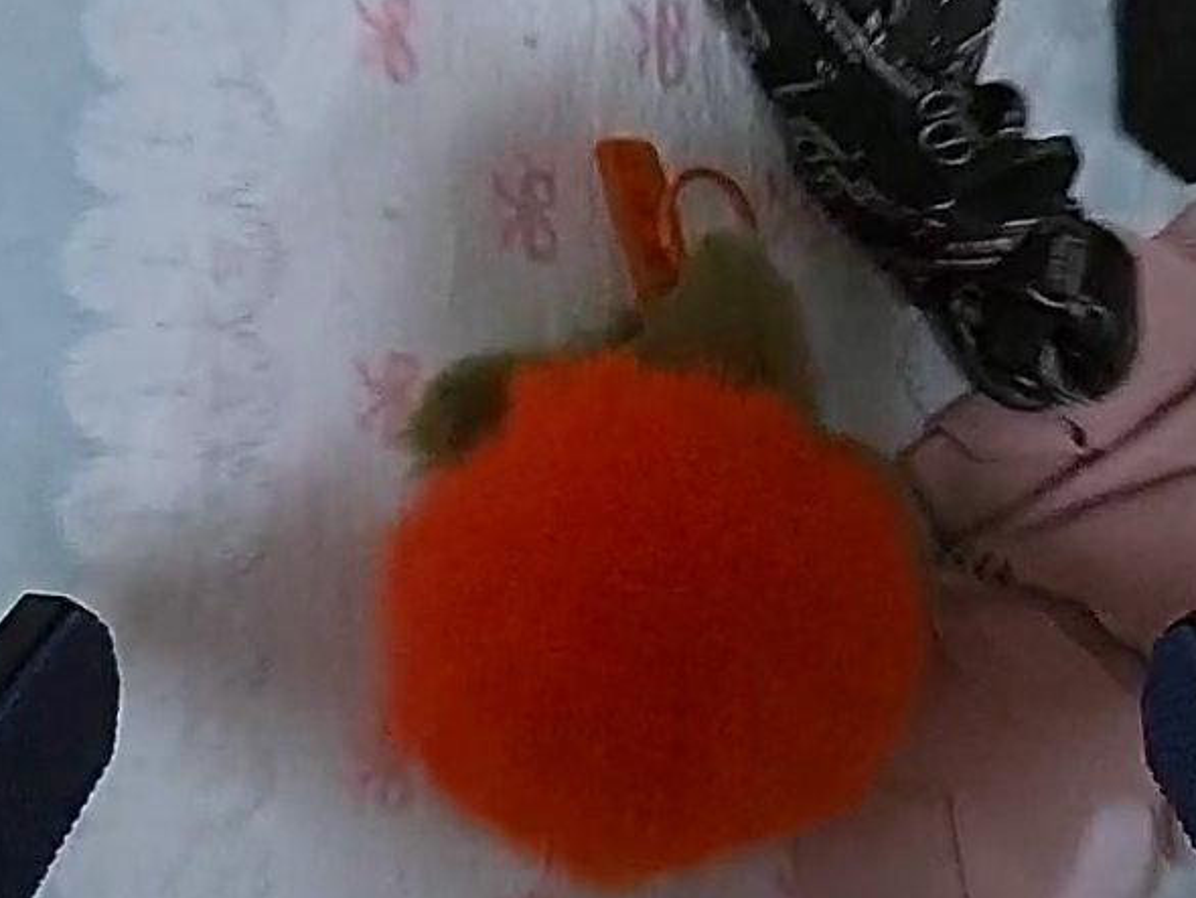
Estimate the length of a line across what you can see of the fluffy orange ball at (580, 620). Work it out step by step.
True size ≈ 7.9 cm
Opposite edges: (381, 736), (872, 451)
Size in pixels = √((872 - 381)² + (736 - 451)²) = 568 px
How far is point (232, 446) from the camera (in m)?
0.20
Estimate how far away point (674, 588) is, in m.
0.15
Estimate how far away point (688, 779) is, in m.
0.15
